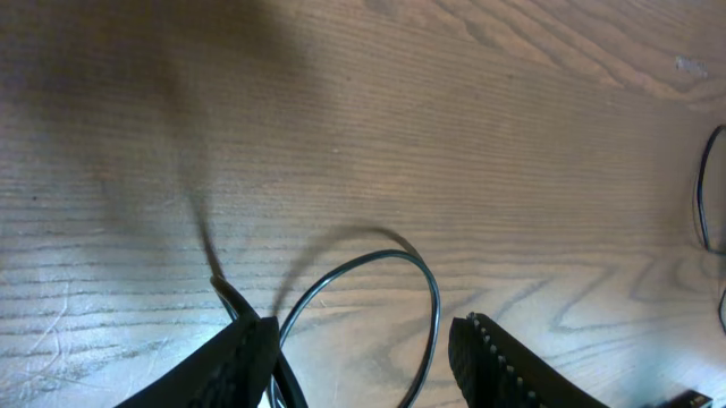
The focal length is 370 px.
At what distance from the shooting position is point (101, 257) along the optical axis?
0.16 m

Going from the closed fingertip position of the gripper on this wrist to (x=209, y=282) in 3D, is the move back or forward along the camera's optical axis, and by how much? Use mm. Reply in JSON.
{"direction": "forward", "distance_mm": 90}

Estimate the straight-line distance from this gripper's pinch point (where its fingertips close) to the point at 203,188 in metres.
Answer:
0.12

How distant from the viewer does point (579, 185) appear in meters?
0.33

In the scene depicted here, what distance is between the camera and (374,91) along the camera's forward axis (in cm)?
22.0

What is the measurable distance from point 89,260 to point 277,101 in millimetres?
113

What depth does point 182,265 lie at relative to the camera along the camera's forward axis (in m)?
0.18

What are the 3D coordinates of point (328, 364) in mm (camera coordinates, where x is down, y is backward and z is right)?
(98, -225, -23)

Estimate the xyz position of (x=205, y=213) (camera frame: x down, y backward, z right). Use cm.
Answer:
(0.4, -18.1, -7.9)

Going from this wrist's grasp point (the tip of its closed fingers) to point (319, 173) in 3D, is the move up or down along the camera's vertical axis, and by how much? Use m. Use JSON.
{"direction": "up", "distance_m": 0.051}

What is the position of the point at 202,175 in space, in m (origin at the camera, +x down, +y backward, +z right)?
(-0.014, -0.179, -0.079)

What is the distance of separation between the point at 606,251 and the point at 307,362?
0.32 meters

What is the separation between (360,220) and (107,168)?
13.0cm

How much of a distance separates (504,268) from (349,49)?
203 mm

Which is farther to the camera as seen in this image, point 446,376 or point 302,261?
point 446,376

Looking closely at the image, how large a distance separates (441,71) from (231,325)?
0.21 metres

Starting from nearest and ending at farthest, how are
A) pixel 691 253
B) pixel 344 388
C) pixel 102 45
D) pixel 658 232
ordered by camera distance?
pixel 102 45 < pixel 344 388 < pixel 658 232 < pixel 691 253

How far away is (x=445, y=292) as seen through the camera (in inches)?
10.47

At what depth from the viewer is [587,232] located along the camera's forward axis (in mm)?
347

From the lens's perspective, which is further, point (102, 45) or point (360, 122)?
point (360, 122)

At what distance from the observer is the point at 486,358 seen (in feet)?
0.26

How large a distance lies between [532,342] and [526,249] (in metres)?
0.09

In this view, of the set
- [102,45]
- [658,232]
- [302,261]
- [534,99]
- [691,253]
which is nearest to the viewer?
[102,45]

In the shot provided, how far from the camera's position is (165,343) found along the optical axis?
0.18m

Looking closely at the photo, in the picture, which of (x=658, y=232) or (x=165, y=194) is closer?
(x=165, y=194)

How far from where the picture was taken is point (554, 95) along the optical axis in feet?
0.99

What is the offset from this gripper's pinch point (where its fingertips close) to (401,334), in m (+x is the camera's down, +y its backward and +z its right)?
(0.055, -0.155, 0.025)
